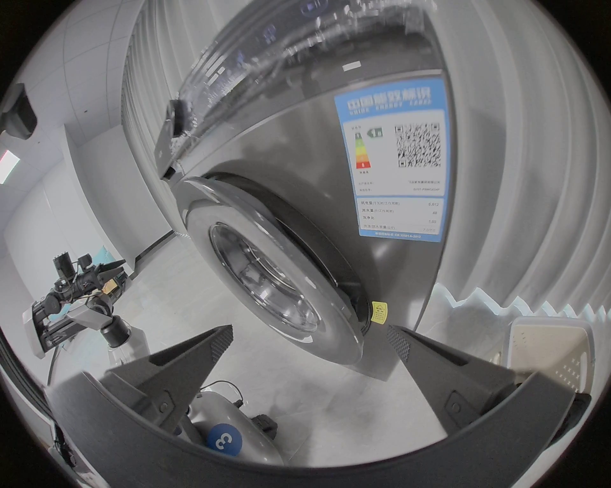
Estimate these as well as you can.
What's farther from the viewpoint: the surface at (316,209) or the surface at (168,177)?

the surface at (168,177)

What's farther from the viewpoint: the surface at (435,262) or the surface at (384,310)?

the surface at (384,310)

At what distance from the camera does the surface at (416,292) appear? Roughly is fine. Write numbers in words.

one hundred fifty millimetres

Give me the range from the camera to the surface at (254,153). Roughly is fine. Write numbers in words.

one hundred fifty-one millimetres

